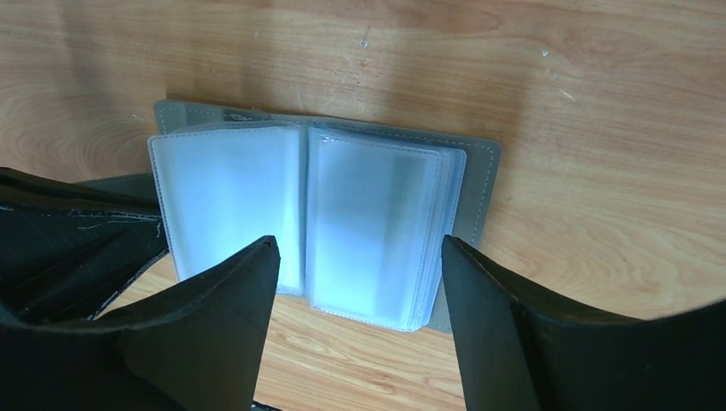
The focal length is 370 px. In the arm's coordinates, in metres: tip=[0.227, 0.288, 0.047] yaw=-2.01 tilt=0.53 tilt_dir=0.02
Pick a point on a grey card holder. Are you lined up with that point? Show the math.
Grey card holder: pixel (180, 115)
Going straight down, the gripper lands at: (356, 228)
Offset right in the image: about -0.094 m
Offset up in the image: about 0.045 m
Image right, in the arm's axes = (cos(yaw), sin(yaw)) = (cos(-2.01), sin(-2.01)) = (-0.425, -0.905)
Image up, in the arm's axes = (-sin(yaw), cos(yaw)) = (0.905, -0.425)
Move = offset right * image right + offset up * image up = -0.094 * (-0.425, -0.905) + 0.045 * (0.905, -0.425) = (0.081, 0.066) m
Goal = tip + move = (0.227, 0.288) + (0.081, 0.066) = (0.308, 0.354) m
Distance to move = sqrt(0.081^2 + 0.066^2) = 0.104 m
Lined up (within 0.02 m)? 0.104 >= 0.02, so no
